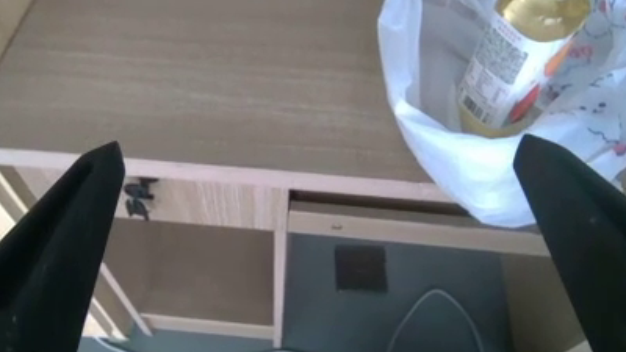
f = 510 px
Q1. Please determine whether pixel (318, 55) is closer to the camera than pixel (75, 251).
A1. no

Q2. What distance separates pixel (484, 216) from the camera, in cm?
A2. approx. 43.1 cm

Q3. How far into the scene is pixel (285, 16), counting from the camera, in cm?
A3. approx. 58.4 cm

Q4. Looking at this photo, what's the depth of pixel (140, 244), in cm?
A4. approx. 92.0 cm

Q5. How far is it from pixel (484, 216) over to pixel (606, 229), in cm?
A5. approx. 34.2 cm

